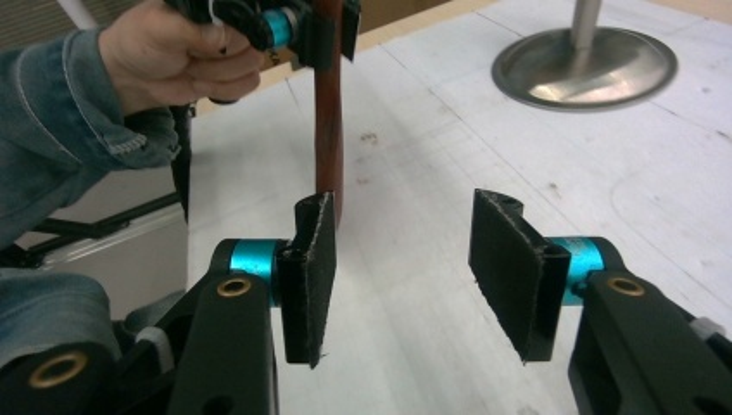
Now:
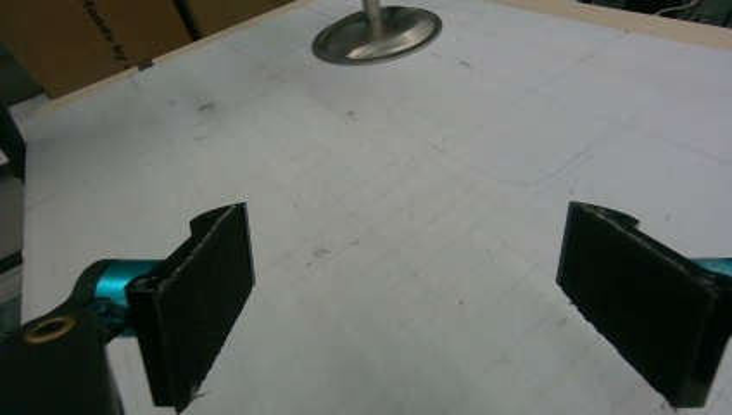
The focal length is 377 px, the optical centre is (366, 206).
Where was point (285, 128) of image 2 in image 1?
[466, 191]
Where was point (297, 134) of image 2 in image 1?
hidden
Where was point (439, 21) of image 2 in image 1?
[673, 58]
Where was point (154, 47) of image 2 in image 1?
hidden
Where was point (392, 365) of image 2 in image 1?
out of view
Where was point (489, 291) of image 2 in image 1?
out of view
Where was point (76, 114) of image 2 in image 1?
[235, 119]
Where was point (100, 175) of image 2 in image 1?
[259, 206]
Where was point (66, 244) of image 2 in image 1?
hidden
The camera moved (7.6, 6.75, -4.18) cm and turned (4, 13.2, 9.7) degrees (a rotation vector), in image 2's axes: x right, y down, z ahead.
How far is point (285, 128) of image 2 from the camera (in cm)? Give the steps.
Match in image 1: (466, 191)
Lens distortion: small
Without the rotation = (466, 191) rotated by (-4, -13.2, -9.7) degrees = (376, 209)
Disparity in x = 376 - 285 = 91 px
Pixels from centre = 376 - 366 = 10 px
Depth = (focal length * move right - pixels from centre * move ahead) / disparity = (377 * 7.6 - 10 * (-4.18)) / 91 = (2865.2 - (-41.8)) / 91 = 2907 / 91 = 31.9 cm
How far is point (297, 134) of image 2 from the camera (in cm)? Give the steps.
Match in image 1: hidden, so can't triangulate
Estimated depth ≈ 31.1 cm
